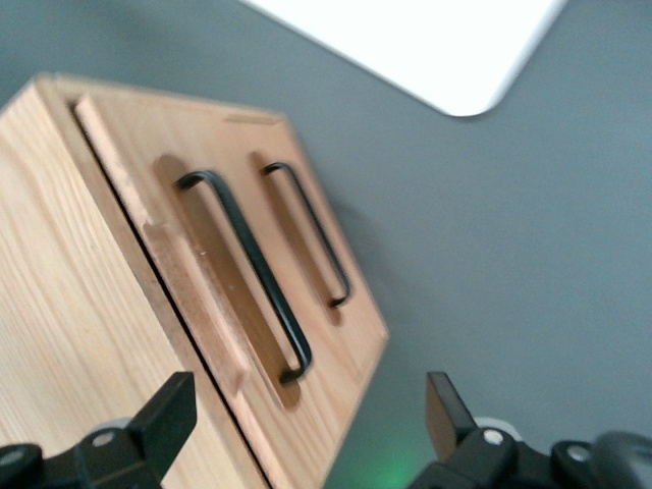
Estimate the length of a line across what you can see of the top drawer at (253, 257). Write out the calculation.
Physical size ≈ 29.9 cm
Opposite edges: (168, 95), (344, 431)
Size in the image = √((344 - 168)² + (431 - 95)²) = 379 px
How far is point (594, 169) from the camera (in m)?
0.44
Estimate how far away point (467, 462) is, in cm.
8.4
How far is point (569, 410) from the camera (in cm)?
51.4
